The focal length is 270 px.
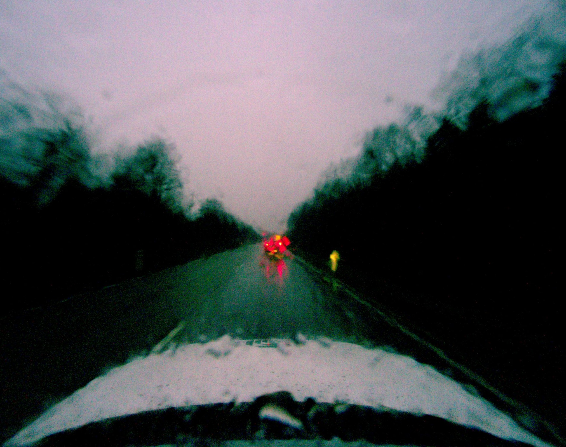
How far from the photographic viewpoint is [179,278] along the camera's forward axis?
34.0ft

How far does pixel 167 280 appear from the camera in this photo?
391 inches

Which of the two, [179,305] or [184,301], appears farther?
[184,301]

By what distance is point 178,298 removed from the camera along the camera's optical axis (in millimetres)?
6859

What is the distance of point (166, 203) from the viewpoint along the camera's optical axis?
1054 inches

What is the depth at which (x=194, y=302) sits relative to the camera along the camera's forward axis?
6.52 m

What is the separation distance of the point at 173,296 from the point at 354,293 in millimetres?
4924

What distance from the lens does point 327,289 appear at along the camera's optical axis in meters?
12.9

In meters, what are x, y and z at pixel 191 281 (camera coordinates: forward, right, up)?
(9.85, -3.42, -2.15)

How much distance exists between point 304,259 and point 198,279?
10.9 metres

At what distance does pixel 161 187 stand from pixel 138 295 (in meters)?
29.7

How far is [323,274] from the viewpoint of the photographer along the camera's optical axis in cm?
1143

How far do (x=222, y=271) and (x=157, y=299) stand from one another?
19.8ft

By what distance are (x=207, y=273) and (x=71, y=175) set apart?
10.5 m

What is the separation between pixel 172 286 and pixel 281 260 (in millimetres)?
14604

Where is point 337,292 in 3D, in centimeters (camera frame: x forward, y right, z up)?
(1285, 256, -322)

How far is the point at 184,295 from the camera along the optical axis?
7102 mm

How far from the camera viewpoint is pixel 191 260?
62.3ft

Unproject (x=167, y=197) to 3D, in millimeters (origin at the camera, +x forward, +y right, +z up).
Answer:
(30392, -13251, 2939)
